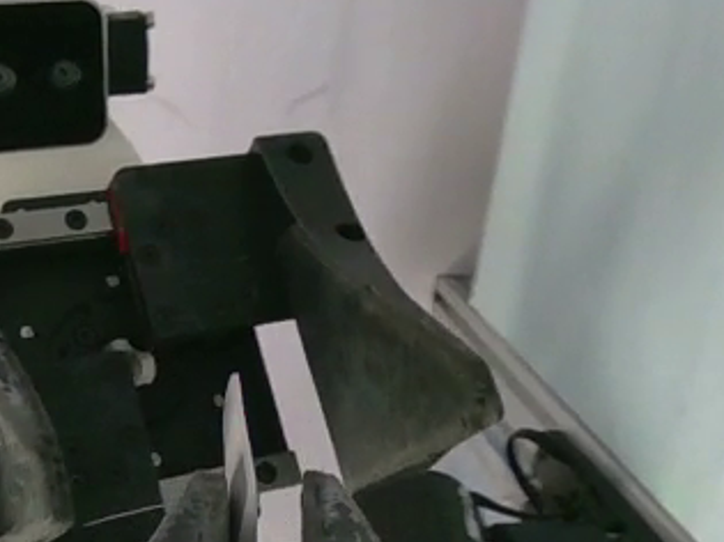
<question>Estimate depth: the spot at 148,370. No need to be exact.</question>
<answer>10 inches.</answer>
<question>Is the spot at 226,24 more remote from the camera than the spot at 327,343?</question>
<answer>yes</answer>
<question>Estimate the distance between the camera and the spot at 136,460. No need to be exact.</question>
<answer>Approximately 9 inches.</answer>
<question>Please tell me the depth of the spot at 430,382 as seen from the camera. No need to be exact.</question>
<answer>Roughly 8 inches.</answer>
